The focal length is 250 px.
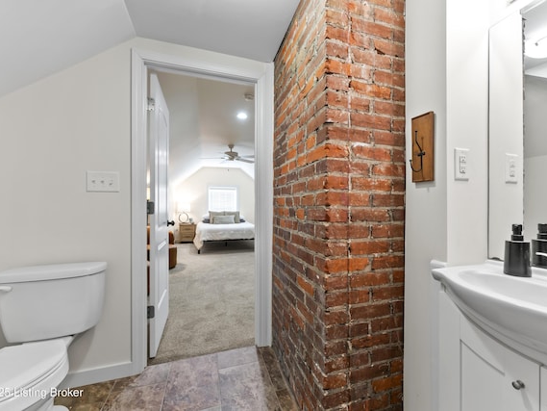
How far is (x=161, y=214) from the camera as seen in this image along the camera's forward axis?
2.01 m

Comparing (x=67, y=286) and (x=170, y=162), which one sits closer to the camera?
(x=67, y=286)

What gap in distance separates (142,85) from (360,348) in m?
1.97

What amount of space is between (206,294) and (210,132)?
252 cm

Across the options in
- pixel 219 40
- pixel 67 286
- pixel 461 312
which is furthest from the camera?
pixel 219 40

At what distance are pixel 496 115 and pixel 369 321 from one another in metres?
1.02

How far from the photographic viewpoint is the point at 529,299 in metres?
0.77

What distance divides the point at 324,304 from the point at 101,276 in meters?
1.30

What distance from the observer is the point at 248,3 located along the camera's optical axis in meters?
1.36

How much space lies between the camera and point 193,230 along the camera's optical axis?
22.7 ft

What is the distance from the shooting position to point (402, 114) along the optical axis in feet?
3.81

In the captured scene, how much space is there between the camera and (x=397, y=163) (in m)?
1.15

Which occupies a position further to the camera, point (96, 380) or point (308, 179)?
point (96, 380)

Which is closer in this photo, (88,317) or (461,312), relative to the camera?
(461,312)

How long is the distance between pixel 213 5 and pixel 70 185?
1.34 m

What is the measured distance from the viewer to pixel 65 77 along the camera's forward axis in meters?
1.54

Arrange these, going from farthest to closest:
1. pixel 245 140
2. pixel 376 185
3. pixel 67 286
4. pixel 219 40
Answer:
pixel 245 140 → pixel 219 40 → pixel 67 286 → pixel 376 185

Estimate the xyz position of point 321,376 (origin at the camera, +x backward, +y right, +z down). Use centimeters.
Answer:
(-106, 21, 73)

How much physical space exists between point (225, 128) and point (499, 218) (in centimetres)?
360

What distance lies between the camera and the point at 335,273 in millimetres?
1049

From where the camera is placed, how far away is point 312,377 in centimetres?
114

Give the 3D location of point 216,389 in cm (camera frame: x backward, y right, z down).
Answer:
(-148, -33, 108)

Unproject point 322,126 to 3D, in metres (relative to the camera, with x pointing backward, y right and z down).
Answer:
(-1.08, 0.22, -0.34)
